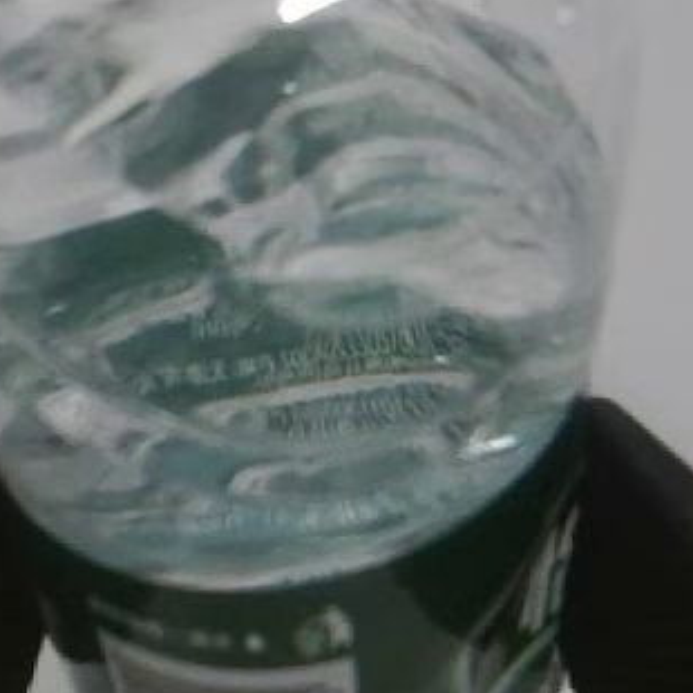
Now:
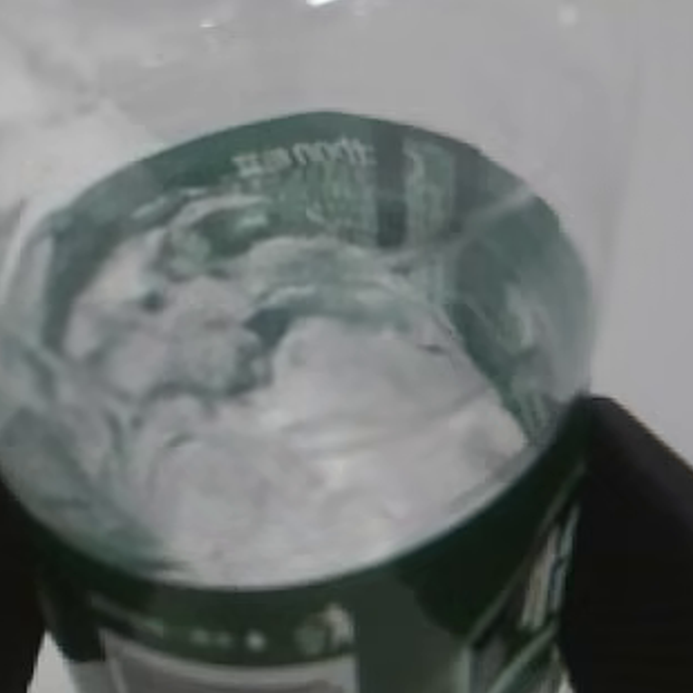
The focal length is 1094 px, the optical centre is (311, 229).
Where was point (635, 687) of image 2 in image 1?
on the gripper
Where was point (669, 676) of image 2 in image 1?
on the gripper
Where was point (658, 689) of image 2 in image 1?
on the gripper
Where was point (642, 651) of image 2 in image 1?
on the gripper
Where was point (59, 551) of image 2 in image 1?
on the gripper
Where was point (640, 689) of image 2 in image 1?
on the gripper
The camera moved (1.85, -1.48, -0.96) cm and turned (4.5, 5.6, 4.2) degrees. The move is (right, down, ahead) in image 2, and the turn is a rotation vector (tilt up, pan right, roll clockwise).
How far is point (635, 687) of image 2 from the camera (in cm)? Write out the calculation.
Same point in image 1: it moves with the camera, so can't triangulate
Depth ≈ 9.6 cm
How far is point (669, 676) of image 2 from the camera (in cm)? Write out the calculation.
Same point in image 1: it moves with the camera, so can't triangulate
Depth ≈ 8.8 cm
